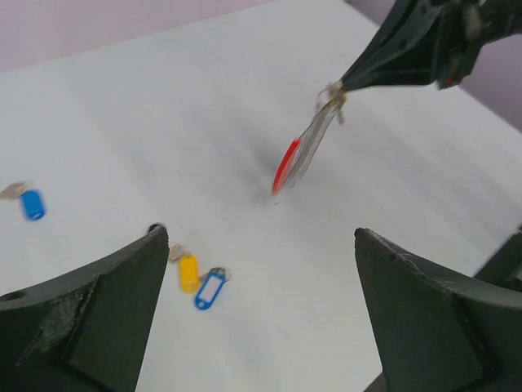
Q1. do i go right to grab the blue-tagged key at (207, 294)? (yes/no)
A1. no

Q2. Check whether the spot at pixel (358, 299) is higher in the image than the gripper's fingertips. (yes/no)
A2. no

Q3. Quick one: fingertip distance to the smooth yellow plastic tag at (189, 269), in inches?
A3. about 10 inches

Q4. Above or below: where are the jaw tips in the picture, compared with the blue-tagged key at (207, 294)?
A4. above

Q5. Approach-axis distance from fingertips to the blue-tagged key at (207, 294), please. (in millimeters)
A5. about 72 millimeters

